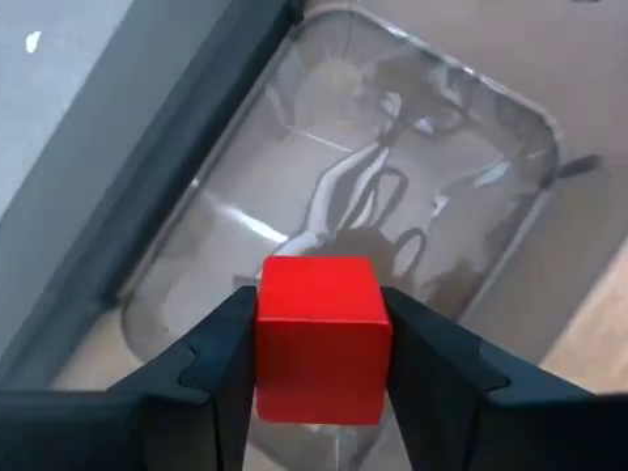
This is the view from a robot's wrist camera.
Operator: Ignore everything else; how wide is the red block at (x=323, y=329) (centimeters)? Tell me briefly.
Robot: Edge to edge, the red block at (x=323, y=329) spans 2.7 centimeters.
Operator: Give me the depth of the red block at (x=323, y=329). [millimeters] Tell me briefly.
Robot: The depth of the red block at (x=323, y=329) is 85 millimeters.
